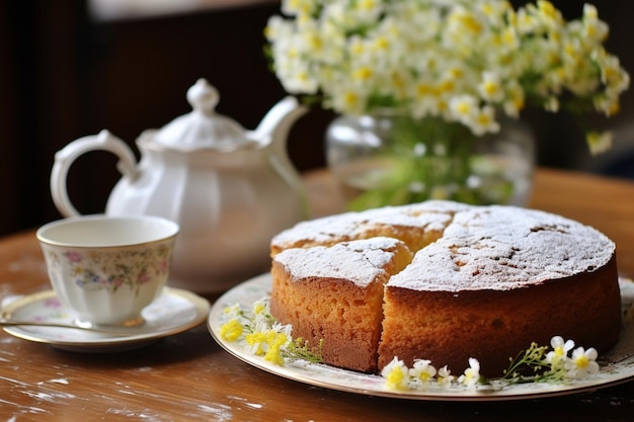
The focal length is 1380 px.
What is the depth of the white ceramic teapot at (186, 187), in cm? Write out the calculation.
Edge pixels: (50, 185), (302, 185)
Physical span ≈ 19.1 cm
Apparent span = 302 - 50 = 252 px
Distance from the camera = focal length * physical span / apparent span = 1380 * 19.1 / 252 = 104.6 cm
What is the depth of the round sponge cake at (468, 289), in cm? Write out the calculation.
Edge pixels: (272, 282), (620, 293)
Physical span ≈ 21.2 cm
Apparent span = sqrt((620 - 272)^2 + (293 - 282)^2) = 348 px
Distance from the camera = focal length * physical span / apparent span = 1380 * 21.2 / 348 = 84.1 cm
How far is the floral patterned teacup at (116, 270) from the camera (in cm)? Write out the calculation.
Edge pixels: (36, 233), (178, 232)
Physical span ≈ 9.4 cm
Apparent span = sqrt((178 - 36)^2 + (233 - 232)^2) = 142 px
Distance from the camera = focal length * physical span / apparent span = 1380 * 9.4 / 142 = 91.4 cm
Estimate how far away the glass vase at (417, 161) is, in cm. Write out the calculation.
Edge pixels: (327, 161), (534, 161)
Physical span ≈ 17.7 cm
Apparent span = 534 - 327 = 207 px
Distance from the camera = focal length * physical span / apparent span = 1380 * 17.7 / 207 = 118.0 cm
